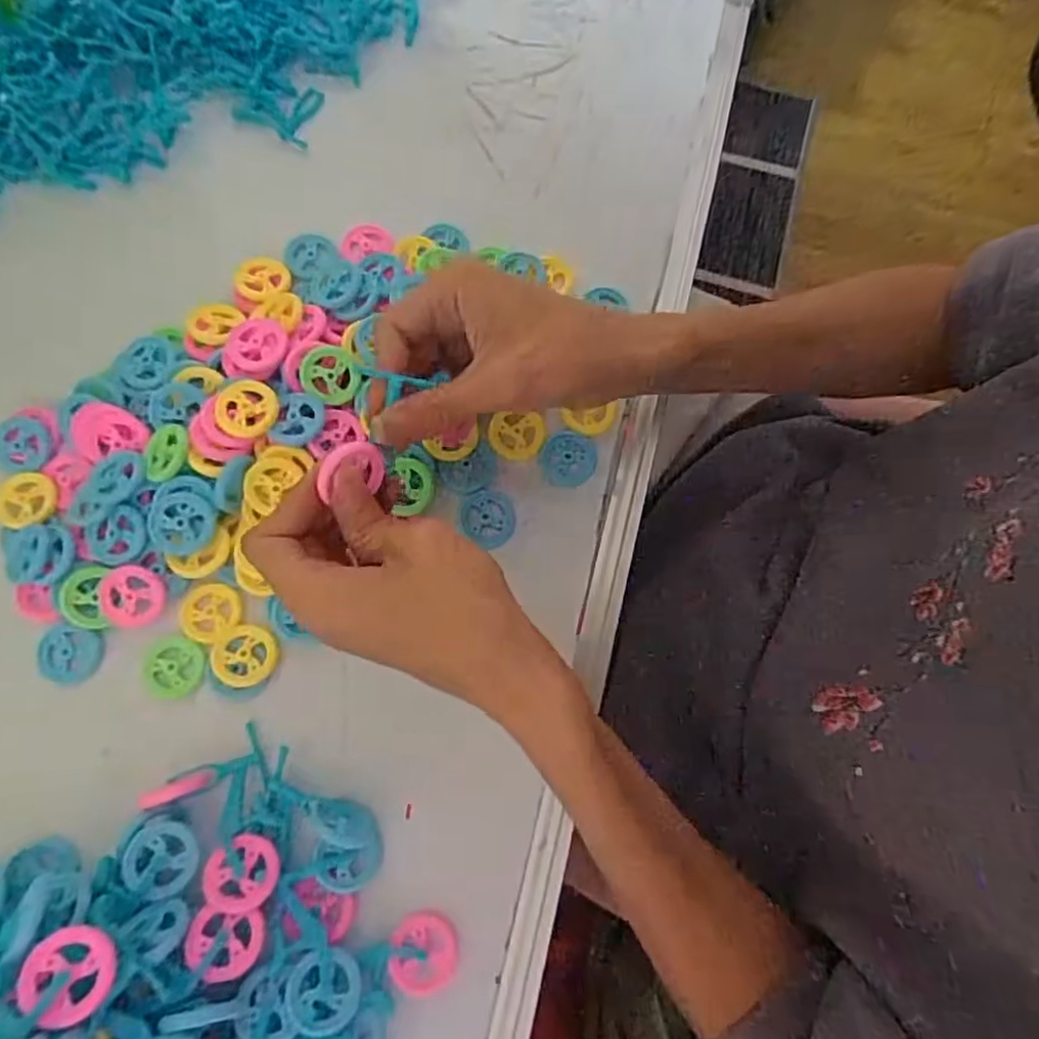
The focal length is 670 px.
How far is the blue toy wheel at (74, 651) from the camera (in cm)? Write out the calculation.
Opposite edges: (36, 654), (104, 654)
Real span ≈ 3.3 cm
Apparent span = 104 - 36 = 68 px
Depth = focal length · real span / apparent span = 670 · 3.3 / 68 = 32.5 cm
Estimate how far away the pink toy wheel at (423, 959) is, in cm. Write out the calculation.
Opposite edges: (424, 910), (424, 997)
Real span ≈ 3.8 cm
Apparent span = 997 - 910 = 87 px
Depth = focal length · real span / apparent span = 670 · 3.8 / 87 = 29.3 cm
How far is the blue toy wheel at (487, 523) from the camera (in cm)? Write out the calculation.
Opposite edges: (489, 487), (489, 550)
Real span ≈ 3.3 cm
Apparent span = 550 - 487 = 63 px
Depth = focal length · real span / apparent span = 670 · 3.3 / 63 = 35.1 cm
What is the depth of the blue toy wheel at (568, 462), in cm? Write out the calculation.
Opposite edges: (538, 458), (598, 458)
Real span ≈ 3.2 cm
Apparent span = 598 - 538 = 60 px
Depth = focal length · real span / apparent span = 670 · 3.2 / 60 = 35.7 cm
